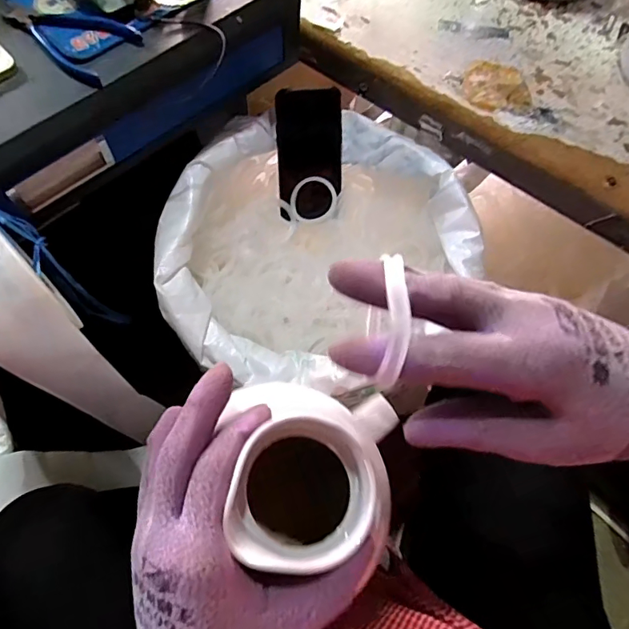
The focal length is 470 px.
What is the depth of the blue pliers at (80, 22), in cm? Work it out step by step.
Edge pixels: (8, 0), (137, 45)
True span across the view ~ 13.5 cm
Span in the image = sqrt((137 - 8)**2 + (45 - 0)**2) = 137 px
Distance = focal length * true span / span in the image = 470 * 13.5 / 137 = 46.3 cm
